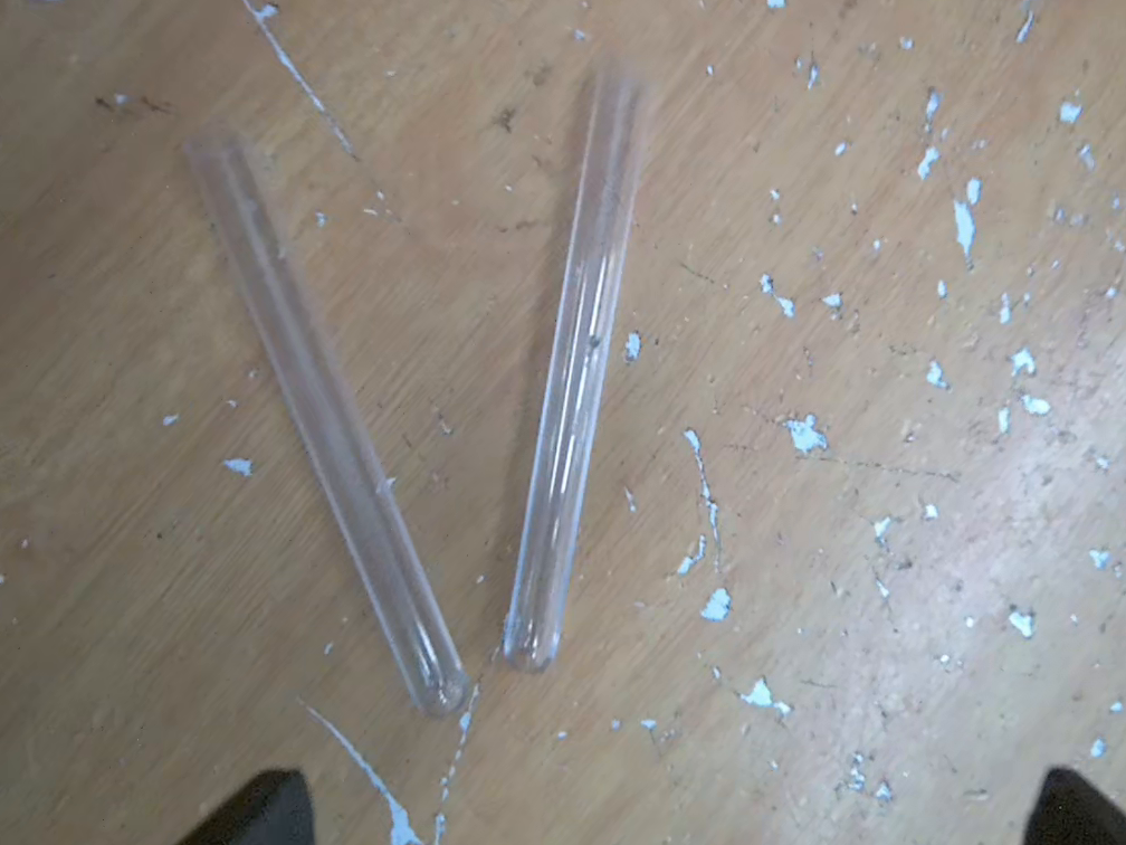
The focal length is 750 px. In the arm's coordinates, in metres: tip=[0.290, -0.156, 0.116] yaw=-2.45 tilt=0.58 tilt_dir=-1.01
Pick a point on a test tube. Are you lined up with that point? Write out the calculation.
Test tube: pixel (318, 397)
Spot straight below the gripper: (622, 631)
Gap right in the picture ≈ -0.080 m
Gap up in the picture ≈ 0.059 m
Picture right, in the arm's axes = (cos(yaw), sin(yaw)) = (cos(-2.45), sin(-2.45)) = (-0.770, -0.638)
Picture up, in the arm's axes = (-sin(yaw), cos(yaw)) = (0.638, -0.770)
Move = gap right · picture right + gap up · picture up = -0.080 · (-0.770, -0.638) + 0.059 · (0.638, -0.770) = (0.099, 0.006) m
Goal = tip + move = (0.290, -0.156) + (0.099, 0.006) = (0.389, -0.150) m
Length of the move = √(0.099² + 0.006²) = 0.099 m
Lined up (within 0.02 m)? 0.099 ≥ 0.02, so no
